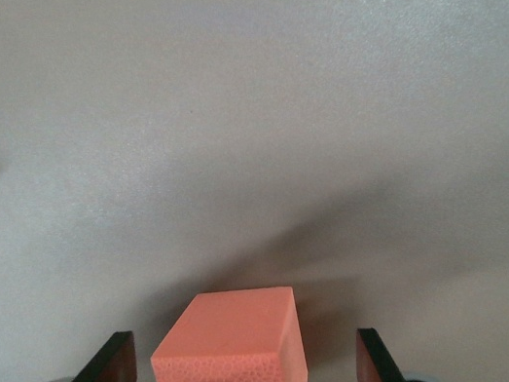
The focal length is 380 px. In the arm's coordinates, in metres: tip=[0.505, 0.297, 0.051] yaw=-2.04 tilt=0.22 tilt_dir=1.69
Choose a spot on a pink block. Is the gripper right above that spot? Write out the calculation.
Pink block: pixel (229, 365)
Going straight down, the gripper lands at: (270, 277)
Gap right in the image: about -0.007 m
Gap up in the image: about -0.013 m
Image right, in the arm's axes = (cos(yaw), sin(yaw)) = (cos(-2.04), sin(-2.04)) = (-0.452, -0.892)
Image up, in the arm's axes = (-sin(yaw), cos(yaw)) = (0.892, -0.452)
Move = gap right * image right + gap up * image up = -0.007 * (-0.452, -0.892) + (-0.013) * (0.892, -0.452) = (-0.008, 0.012) m
Goal = tip + move = (0.505, 0.297) + (-0.008, 0.012) = (0.497, 0.309) m
Length of the move = sqrt((-0.008)^2 + 0.012^2) = 0.014 m
Lined up (within 0.02 m)? 0.014 < 0.02, so yes
